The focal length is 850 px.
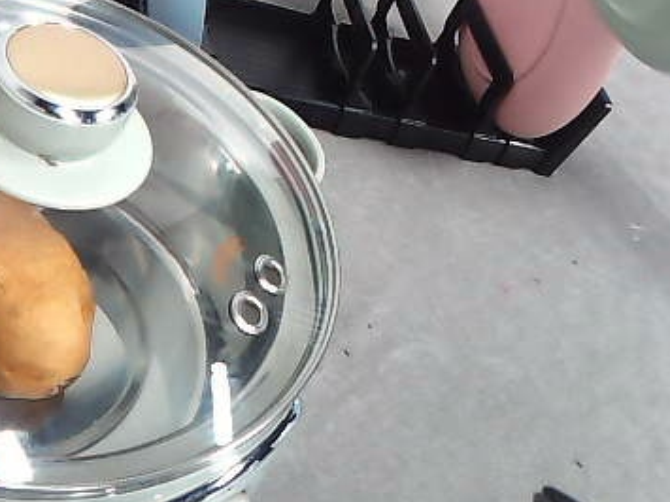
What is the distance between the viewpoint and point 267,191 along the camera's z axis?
1.262ft

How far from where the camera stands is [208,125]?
1.305 feet

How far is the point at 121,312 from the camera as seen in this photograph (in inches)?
16.79

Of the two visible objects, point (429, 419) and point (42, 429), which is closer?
point (42, 429)

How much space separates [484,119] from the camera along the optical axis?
0.704 metres

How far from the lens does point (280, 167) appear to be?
1.279 ft

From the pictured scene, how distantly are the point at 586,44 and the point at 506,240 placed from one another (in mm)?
150

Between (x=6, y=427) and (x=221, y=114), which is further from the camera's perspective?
(x=221, y=114)

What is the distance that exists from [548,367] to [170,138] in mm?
323

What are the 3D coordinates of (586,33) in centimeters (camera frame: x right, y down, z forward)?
(16.8, -14.6, 60.7)

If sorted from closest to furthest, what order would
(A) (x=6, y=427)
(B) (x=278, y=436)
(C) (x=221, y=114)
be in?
(B) (x=278, y=436) < (A) (x=6, y=427) < (C) (x=221, y=114)

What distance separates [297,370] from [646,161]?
2.056 feet

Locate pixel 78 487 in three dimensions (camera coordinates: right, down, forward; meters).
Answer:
(-0.076, 0.071, 0.247)

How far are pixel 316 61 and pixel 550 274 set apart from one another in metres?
0.248

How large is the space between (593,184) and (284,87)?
11.84 inches

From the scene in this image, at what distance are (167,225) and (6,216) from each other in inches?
4.11

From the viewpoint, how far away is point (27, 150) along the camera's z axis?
0.271m

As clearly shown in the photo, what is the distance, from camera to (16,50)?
0.268 meters

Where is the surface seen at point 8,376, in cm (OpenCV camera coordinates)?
(-12.8, 4.9, 32.7)

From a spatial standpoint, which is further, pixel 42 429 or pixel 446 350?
pixel 446 350

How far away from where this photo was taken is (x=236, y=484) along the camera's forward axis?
295mm

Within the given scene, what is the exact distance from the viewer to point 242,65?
0.649m

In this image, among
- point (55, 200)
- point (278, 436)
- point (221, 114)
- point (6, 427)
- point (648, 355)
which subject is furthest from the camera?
point (648, 355)
